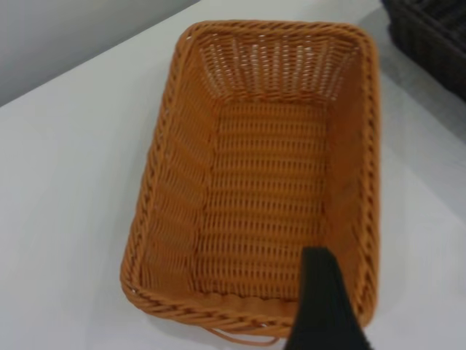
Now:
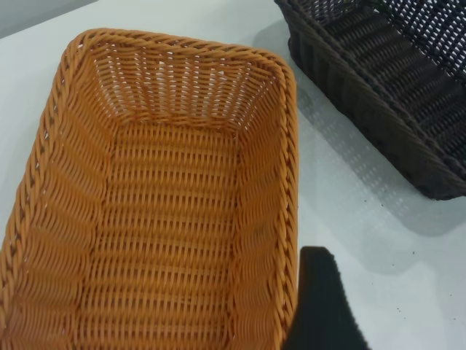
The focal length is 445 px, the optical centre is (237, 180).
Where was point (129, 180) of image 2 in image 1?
[232, 149]
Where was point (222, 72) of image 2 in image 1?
[308, 48]
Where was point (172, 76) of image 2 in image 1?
[265, 57]
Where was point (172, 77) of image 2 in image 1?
[264, 57]
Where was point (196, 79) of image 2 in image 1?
[285, 57]
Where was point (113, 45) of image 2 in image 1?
[214, 34]
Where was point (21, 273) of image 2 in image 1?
[153, 217]
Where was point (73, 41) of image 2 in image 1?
[182, 34]
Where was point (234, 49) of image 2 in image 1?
[318, 26]
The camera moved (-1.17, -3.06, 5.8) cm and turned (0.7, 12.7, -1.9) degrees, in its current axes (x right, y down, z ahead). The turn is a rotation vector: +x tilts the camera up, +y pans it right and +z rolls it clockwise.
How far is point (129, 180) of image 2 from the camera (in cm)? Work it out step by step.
In image 1: (232, 149)
Lens distortion: small
Without the rotation = (232, 149) rotated by (-0.7, -12.7, 1.9) degrees = (132, 152)
Shift in y = 152 - 180 = -28 px
Pixels from centre = 152 - 180 = -28 px
Depth = (focal length * move down - pixels from centre * move ahead) / shift = (445 * (-3.06) - (-28) * 5.8) / (-28) = (-1361.7 - (-162.4)) / (-28) = -1199.3 / (-28) = 42.8 cm
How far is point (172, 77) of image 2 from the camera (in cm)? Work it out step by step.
In image 1: (264, 57)
Lens distortion: small
Without the rotation = (264, 57) rotated by (-0.7, -12.7, 1.9) degrees = (169, 61)
Shift in y = 61 - 77 = -16 px
Pixels from centre = 61 - 180 = -119 px
Depth = (focal length * move down - pixels from centre * move ahead) / shift = (445 * (-3.06) - (-119) * 5.8) / (-16) = (-1361.7 - (-690.2)) / (-16) = -671.5 / (-16) = 42.0 cm
